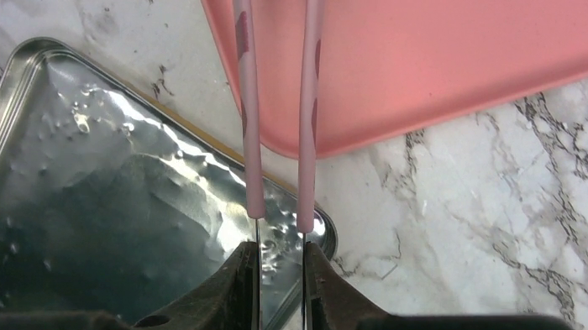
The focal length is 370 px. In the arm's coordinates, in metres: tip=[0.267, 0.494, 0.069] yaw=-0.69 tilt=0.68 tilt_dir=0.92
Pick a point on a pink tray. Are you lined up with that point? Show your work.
Pink tray: pixel (427, 60)
Where the gripper would land if it went straight down: (288, 222)
Offset right in the picture: about 0.067 m
Offset up in the picture: about 0.080 m
Picture right, in the arm's axes = (cos(yaw), sin(yaw)) = (cos(-0.69), sin(-0.69)) = (0.771, -0.637)
Picture up, in the arm's axes = (-sin(yaw), cos(yaw)) = (0.637, 0.771)
Move = offset right * picture right + offset up * picture up = 0.067 * (0.771, -0.637) + 0.080 * (0.637, 0.771) = (0.103, 0.019) m
Target = tip + move = (0.267, 0.494) + (0.103, 0.019) = (0.370, 0.513) m
Length of the move = sqrt(0.103^2 + 0.019^2) = 0.105 m
Lined up (within 0.02 m)? 0.105 >= 0.02, so no
